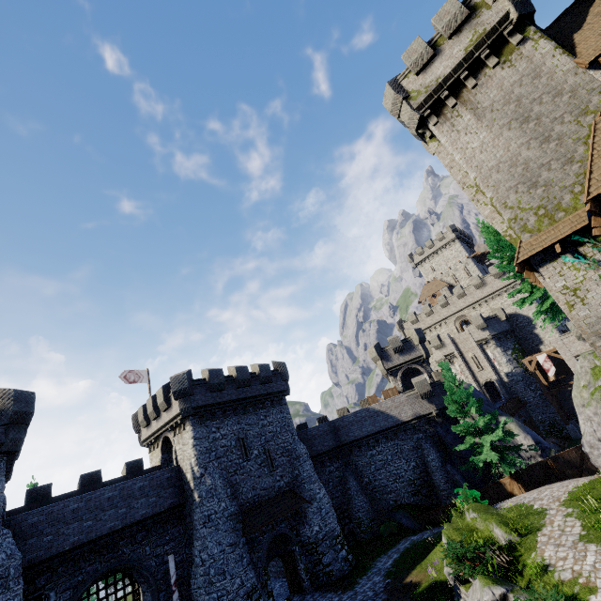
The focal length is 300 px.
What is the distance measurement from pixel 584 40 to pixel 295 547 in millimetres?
34787

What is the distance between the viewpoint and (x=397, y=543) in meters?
24.3

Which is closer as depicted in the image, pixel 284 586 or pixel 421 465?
pixel 284 586

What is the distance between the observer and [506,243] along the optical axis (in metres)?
23.5

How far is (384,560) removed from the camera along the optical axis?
72.7 feet

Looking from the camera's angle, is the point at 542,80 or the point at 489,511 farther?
the point at 489,511

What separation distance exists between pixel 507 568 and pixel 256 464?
55.5ft

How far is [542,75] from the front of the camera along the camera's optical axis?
14.6 m

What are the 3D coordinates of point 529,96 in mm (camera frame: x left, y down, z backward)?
(-11337, -10126, -14898)

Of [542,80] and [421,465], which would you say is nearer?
[542,80]

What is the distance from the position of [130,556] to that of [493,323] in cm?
4741

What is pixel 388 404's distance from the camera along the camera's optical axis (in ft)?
103

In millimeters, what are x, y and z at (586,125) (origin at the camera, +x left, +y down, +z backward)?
(-12668, -7759, -13312)

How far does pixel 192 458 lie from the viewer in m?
21.9

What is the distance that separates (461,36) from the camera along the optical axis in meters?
16.9

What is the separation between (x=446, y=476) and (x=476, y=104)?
2914cm

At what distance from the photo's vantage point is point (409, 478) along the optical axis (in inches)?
1152

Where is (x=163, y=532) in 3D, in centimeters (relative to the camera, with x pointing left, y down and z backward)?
(951, 1618, -2092)

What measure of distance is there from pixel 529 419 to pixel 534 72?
37.4m

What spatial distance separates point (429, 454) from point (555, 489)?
11.8m

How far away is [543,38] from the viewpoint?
14.6 meters

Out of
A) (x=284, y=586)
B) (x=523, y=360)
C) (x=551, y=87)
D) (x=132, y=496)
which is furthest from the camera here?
(x=523, y=360)

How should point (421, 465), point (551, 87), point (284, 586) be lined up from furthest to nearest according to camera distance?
point (421, 465)
point (284, 586)
point (551, 87)
